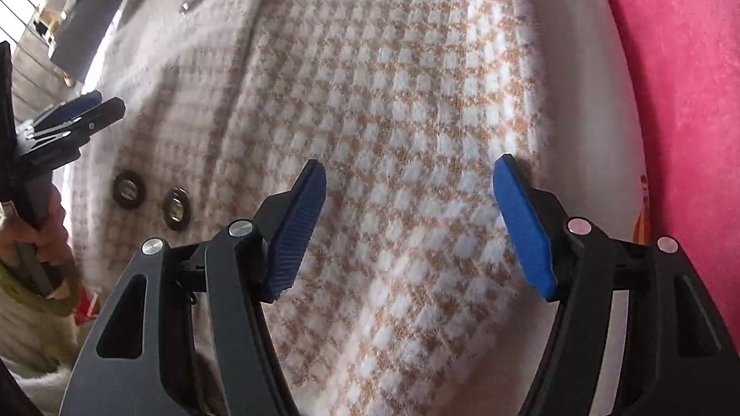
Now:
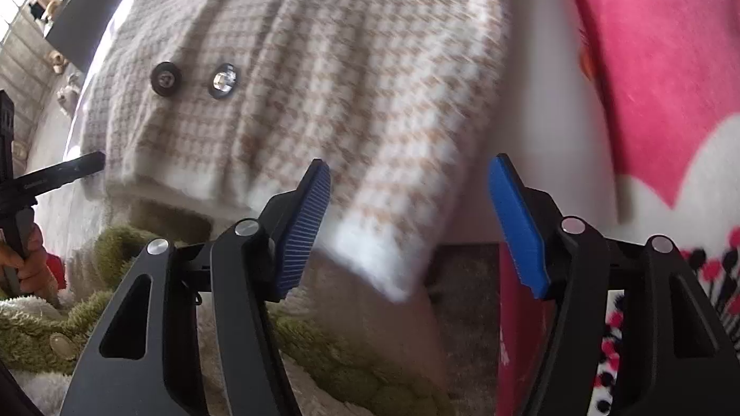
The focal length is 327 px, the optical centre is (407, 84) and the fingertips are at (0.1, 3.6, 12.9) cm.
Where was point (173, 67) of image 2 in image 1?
[133, 175]
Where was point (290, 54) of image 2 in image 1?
[244, 192]
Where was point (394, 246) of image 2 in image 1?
out of view
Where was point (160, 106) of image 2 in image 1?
[125, 219]
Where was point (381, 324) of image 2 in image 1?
out of view
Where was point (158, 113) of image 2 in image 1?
[123, 227]
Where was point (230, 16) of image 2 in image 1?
[178, 118]
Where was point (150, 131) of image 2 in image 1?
[118, 245]
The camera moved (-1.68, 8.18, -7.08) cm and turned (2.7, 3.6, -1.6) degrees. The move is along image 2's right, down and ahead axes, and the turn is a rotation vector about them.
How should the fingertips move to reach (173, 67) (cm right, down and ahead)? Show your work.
In image 1: (133, 175)
Lens distortion: too large to triangulate
Estimated depth: about 21.0 cm
Right of the camera: about -18.6 cm
Down from the camera: about -1.4 cm
Offset = (right, down, depth) - fingertips = (-18.6, -1.4, 21.0) - (0.1, 3.6, 12.9) = (-18.7, -5.0, 8.1) cm
Is that point where the fingertips would close? no
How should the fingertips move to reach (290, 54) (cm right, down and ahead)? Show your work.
In image 1: (244, 192)
Lens distortion: too large to triangulate
Estimated depth: about 21.1 cm
Right of the camera: about -8.0 cm
Down from the camera: about -2.0 cm
Offset = (right, down, depth) - fingertips = (-8.0, -2.0, 21.1) - (0.1, 3.6, 12.9) = (-8.1, -5.6, 8.2) cm
Is that point where the fingertips would close? no
